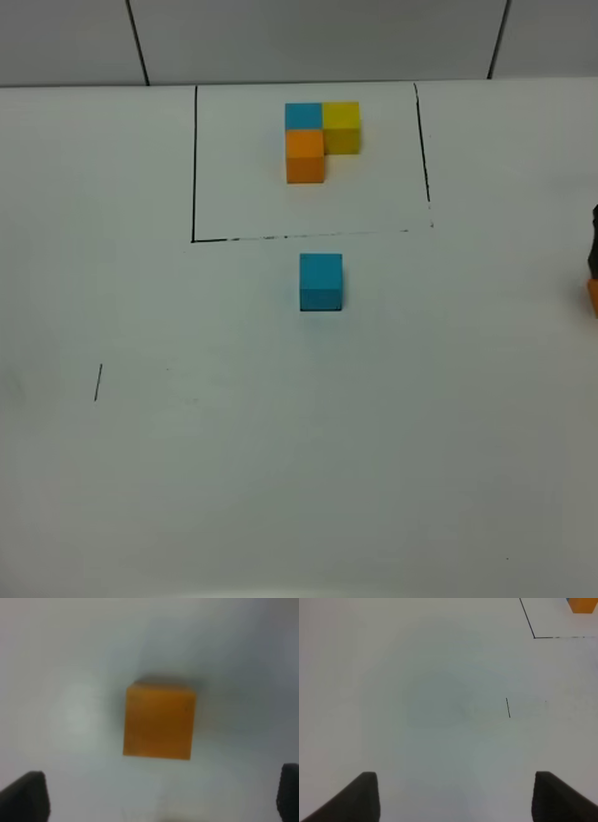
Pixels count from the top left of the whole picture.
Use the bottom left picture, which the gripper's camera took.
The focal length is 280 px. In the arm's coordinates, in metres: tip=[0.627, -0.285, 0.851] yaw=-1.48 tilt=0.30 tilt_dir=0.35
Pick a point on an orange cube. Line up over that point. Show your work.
Orange cube: pixel (159, 721)
Where the gripper would land: (157, 751)
Error right in the image ≈ 0.000 m
Error up in the image ≈ 0.019 m
Image right, in the arm's axes = (cos(yaw), sin(yaw)) = (cos(-1.48), sin(-1.48)) = (0.091, -0.996)
Image up, in the arm's axes = (-sin(yaw), cos(yaw)) = (0.996, 0.091)
Move = error right · image right + error up · image up = 0.000 · (0.091, -0.996) + 0.019 · (0.996, 0.091) = (0.019, 0.002) m
New position = tip + move = (0.627, -0.285) + (0.019, 0.002) = (0.646, -0.283) m
Length of the move = √(0.019² + 0.002²) = 0.019 m
Lined up to begin with (within 0.02 m)? 0.019 < 0.02, so yes
